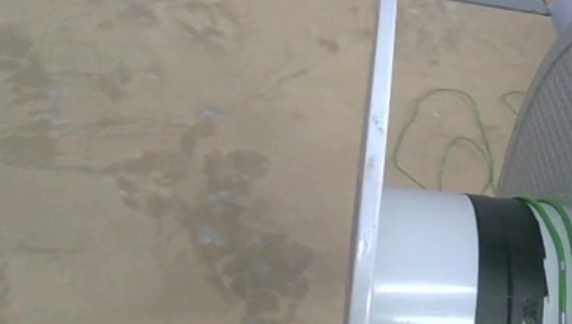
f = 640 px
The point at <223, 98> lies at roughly 54.7 cm from the camera.
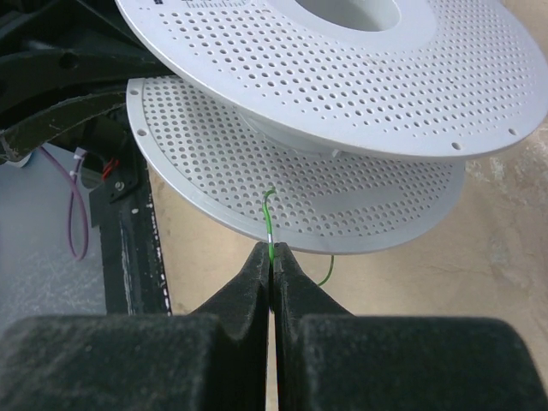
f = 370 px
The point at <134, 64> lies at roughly 19.4 cm from the camera.
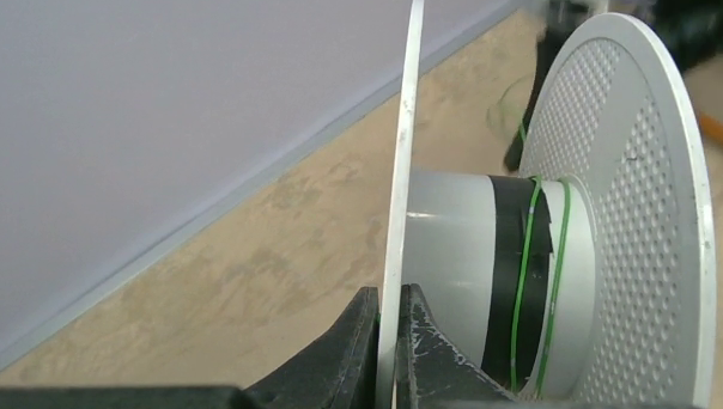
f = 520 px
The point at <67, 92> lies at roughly 52.3 cm from the camera.
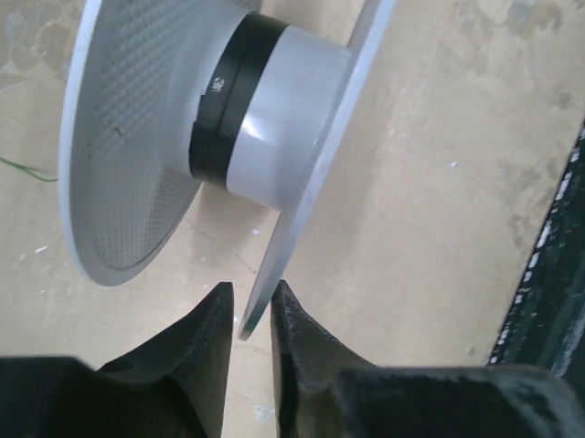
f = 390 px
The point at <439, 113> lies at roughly 31.3 cm from the camera.
